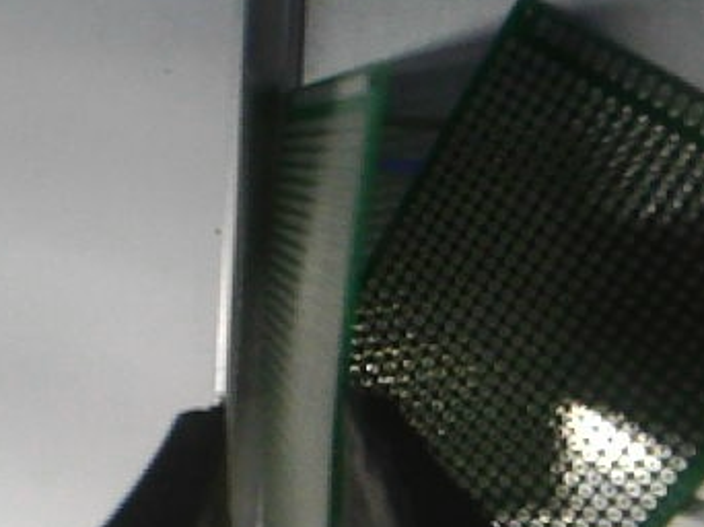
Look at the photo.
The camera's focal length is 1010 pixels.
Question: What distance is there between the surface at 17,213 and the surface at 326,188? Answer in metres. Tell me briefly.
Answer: Taking depth into account, the surface at 17,213 and the surface at 326,188 are 0.100 m apart.

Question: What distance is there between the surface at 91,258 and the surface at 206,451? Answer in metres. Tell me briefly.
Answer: Taking depth into account, the surface at 91,258 and the surface at 206,451 are 0.120 m apart.

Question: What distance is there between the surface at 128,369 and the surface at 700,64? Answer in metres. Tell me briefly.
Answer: Taking depth into account, the surface at 128,369 and the surface at 700,64 are 0.125 m apart.

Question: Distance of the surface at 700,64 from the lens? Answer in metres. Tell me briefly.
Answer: From the lens, the surface at 700,64 is about 0.143 m away.

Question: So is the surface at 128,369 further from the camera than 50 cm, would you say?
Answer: no

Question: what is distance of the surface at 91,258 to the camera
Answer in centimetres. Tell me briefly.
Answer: The camera is separated from the surface at 91,258 by 21.1 cm.

